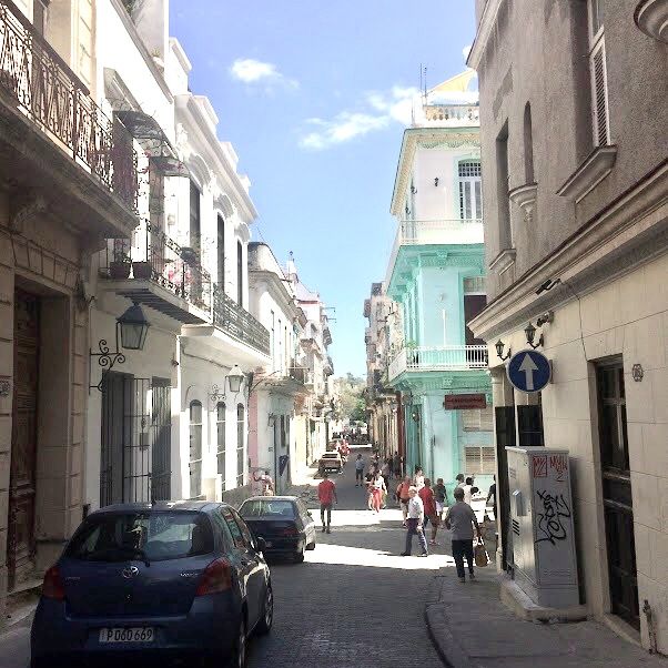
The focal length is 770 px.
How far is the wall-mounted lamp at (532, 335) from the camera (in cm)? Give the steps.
Opposite edges: (526, 327), (543, 345)
Physical size ≈ 32.8 cm
Size in the image = √((543 - 526)² + (345 - 327)²) = 25 px
Distance = focal length · physical size / size in the image = 770 · 32.8 / 25 = 1010.2 cm
